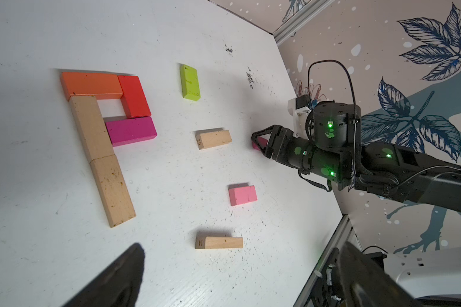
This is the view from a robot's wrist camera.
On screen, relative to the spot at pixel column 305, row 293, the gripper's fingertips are higher.
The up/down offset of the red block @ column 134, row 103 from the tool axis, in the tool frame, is 0.2cm up.
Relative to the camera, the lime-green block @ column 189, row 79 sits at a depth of 37.6cm.
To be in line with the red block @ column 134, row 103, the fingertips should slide 15.0cm to the left.
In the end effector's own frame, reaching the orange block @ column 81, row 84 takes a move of 19.3cm to the left, 3.4cm up and 18.1cm forward.
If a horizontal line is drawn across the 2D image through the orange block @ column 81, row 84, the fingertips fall below it.
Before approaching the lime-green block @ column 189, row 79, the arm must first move 9.5cm to the left and 1.2cm up.
